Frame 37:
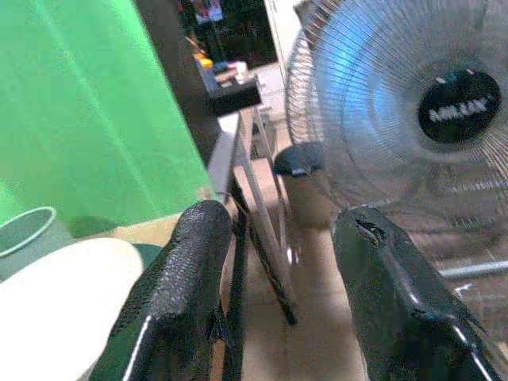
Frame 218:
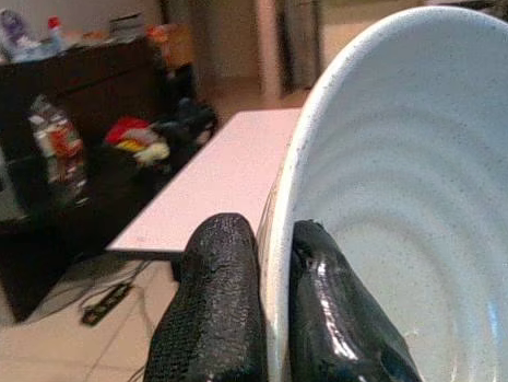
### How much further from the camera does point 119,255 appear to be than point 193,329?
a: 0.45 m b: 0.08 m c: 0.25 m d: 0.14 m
a: 0.45 m

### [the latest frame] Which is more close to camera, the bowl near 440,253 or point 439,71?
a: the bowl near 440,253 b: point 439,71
b: point 439,71

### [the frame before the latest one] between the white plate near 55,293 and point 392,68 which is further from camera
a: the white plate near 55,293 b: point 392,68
b: point 392,68

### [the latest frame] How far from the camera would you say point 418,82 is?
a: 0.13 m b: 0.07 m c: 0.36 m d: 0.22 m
a: 0.13 m

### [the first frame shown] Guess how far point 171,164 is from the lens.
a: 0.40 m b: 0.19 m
a: 0.40 m

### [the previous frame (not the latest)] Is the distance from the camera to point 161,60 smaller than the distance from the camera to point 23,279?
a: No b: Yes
a: No

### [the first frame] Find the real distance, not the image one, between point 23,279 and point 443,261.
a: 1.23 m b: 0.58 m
b: 0.58 m

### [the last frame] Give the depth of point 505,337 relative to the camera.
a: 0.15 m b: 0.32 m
a: 0.15 m

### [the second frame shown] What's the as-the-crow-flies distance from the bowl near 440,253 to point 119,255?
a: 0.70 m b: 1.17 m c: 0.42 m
c: 0.42 m

